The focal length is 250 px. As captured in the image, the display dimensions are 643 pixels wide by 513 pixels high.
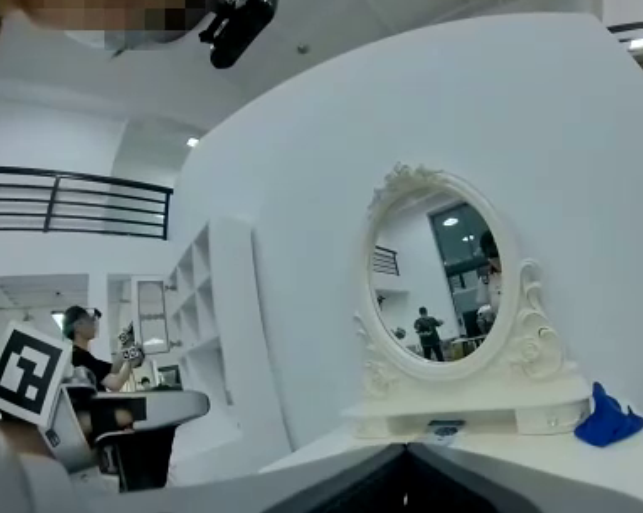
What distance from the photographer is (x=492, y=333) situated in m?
0.549

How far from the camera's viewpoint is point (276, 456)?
1.126m

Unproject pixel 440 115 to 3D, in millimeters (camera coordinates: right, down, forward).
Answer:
(377, -518, 809)

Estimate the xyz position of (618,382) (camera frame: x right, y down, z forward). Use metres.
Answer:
(0.696, 0.271, 0.285)

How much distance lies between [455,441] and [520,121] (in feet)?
3.111

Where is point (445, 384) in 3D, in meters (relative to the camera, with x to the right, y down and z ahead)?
(0.347, 0.369, 0.613)

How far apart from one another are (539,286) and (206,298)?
162.4cm

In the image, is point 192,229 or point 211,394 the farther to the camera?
point 192,229

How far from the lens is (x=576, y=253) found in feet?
1.439

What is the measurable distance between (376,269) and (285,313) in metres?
0.597

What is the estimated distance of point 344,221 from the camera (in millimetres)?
1064

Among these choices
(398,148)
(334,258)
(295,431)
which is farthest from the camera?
(295,431)

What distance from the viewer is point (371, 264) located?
914mm

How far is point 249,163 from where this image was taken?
6.055 feet

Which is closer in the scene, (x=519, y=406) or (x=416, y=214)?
(x=519, y=406)

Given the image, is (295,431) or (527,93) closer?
(527,93)

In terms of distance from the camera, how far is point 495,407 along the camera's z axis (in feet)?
1.340

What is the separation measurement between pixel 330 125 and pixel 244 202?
802mm

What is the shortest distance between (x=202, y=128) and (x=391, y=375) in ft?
17.356

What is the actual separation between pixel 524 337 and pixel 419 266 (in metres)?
0.393

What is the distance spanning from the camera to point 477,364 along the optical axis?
55.8cm

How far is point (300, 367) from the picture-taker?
1.174 m

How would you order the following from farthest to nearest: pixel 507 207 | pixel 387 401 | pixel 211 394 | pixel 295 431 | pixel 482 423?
pixel 211 394, pixel 295 431, pixel 387 401, pixel 507 207, pixel 482 423
